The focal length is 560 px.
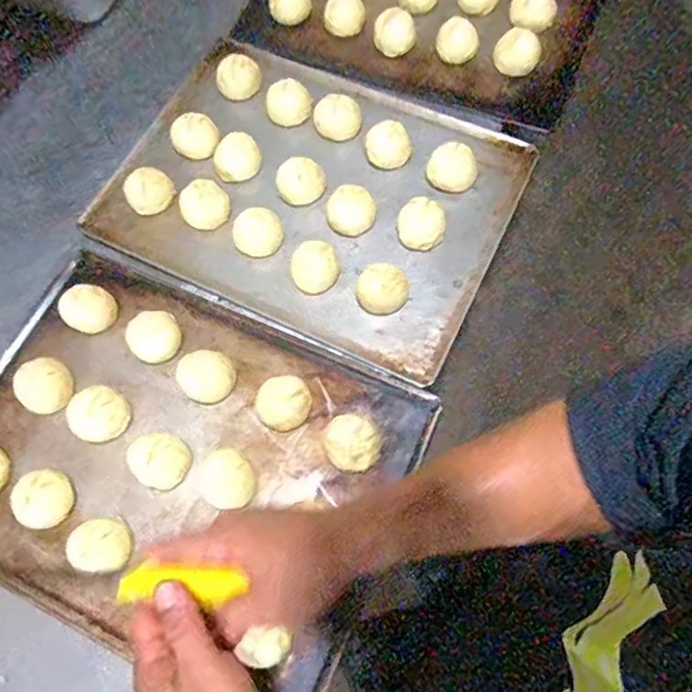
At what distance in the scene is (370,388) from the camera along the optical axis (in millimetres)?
576

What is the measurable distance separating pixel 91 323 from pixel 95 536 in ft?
0.737

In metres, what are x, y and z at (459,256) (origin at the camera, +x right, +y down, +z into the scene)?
(0.126, -0.100, 0.625)

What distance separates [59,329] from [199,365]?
17.9 centimetres

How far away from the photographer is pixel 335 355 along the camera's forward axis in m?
0.590

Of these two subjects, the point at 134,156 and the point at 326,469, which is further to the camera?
the point at 134,156

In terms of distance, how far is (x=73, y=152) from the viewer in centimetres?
71.7

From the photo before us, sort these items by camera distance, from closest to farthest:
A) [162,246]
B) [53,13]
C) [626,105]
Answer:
[626,105], [162,246], [53,13]

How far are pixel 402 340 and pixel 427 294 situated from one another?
62 mm

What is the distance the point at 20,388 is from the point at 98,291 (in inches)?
4.94

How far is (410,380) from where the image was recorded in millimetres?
573

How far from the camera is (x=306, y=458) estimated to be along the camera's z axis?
0.556 m

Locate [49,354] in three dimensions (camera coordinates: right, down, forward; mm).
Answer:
(-320, 9, 605)

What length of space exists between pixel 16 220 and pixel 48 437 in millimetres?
291

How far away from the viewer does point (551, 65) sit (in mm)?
683

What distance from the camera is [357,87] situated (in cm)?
70.6

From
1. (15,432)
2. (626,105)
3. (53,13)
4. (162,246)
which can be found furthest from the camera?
(53,13)

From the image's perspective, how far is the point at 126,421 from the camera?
56.5cm

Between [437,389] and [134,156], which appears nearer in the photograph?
[437,389]

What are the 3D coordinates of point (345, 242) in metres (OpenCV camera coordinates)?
(-0.001, -0.119, 0.639)

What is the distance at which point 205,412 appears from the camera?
0.576m

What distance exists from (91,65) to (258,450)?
0.584 m

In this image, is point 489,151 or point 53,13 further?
point 53,13
